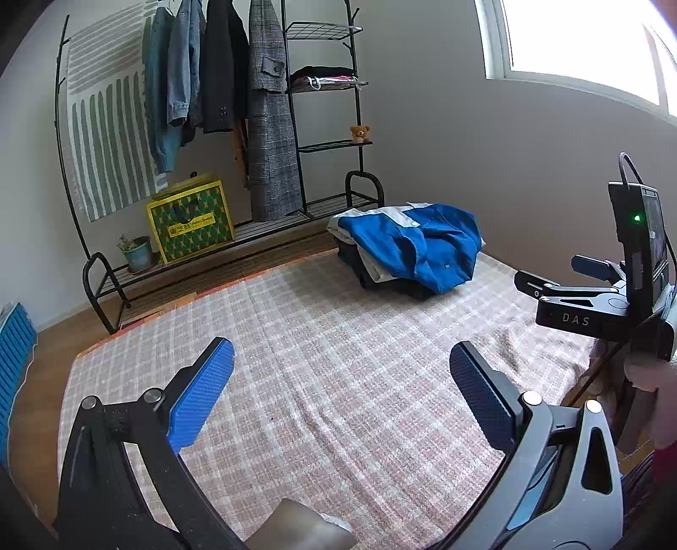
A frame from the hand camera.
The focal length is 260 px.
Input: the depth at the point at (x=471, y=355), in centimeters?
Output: 8.3 centimeters
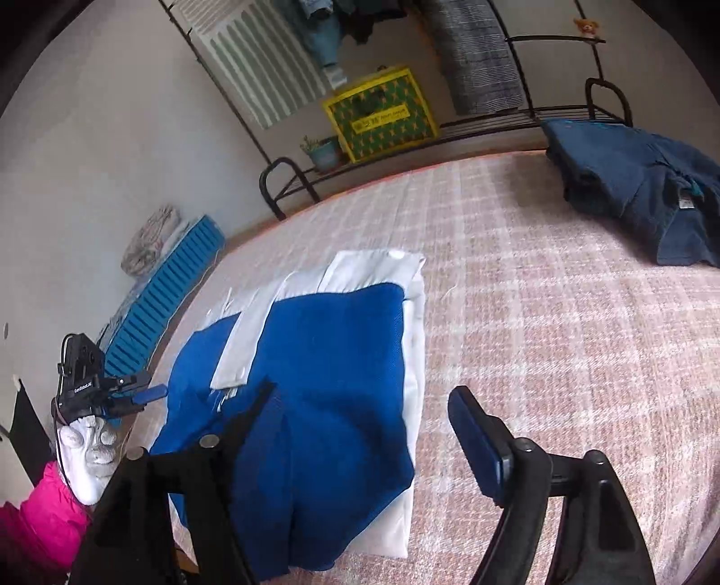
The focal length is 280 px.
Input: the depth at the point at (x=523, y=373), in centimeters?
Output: 16.8 centimeters
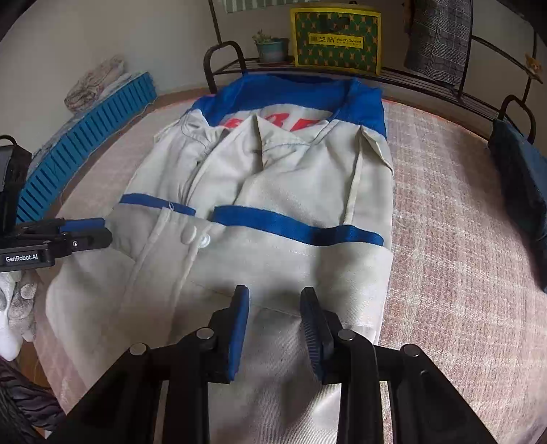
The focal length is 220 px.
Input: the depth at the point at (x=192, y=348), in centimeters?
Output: 6.5 centimeters
